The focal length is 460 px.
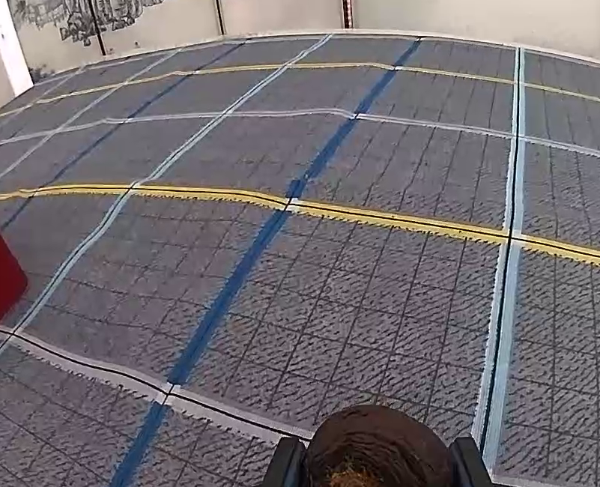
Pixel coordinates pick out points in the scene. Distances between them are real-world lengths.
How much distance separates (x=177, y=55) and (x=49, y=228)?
0.365m

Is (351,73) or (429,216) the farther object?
(351,73)

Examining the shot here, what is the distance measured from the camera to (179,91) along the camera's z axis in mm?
409

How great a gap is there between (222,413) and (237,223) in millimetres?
102

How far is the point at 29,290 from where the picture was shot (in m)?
0.213

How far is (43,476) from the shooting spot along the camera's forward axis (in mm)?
128

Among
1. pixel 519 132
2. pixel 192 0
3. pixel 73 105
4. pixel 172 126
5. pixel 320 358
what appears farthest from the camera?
pixel 192 0

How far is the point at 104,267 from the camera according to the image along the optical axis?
0.212m

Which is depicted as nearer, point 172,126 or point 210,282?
point 210,282

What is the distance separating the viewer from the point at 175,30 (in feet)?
4.025

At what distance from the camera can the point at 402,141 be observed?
0.859 ft

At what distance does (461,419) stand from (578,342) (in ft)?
0.179

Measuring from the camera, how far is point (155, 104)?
15.55 inches

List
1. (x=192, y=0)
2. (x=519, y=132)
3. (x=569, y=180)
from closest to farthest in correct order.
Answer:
1. (x=569, y=180)
2. (x=519, y=132)
3. (x=192, y=0)

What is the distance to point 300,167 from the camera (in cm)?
25.2

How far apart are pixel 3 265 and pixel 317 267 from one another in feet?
0.532

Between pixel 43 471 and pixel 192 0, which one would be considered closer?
pixel 43 471

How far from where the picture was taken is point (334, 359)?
0.149 metres

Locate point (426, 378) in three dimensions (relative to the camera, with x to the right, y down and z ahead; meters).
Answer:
(0.040, 0.042, 0.137)

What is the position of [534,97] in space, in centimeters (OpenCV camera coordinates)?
(16.9, -11.8, 30.5)

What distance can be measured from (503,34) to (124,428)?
82.7 centimetres

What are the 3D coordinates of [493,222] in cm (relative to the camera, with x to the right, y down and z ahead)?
(8.5, -1.1, 19.2)

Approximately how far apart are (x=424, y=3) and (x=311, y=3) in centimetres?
25.2
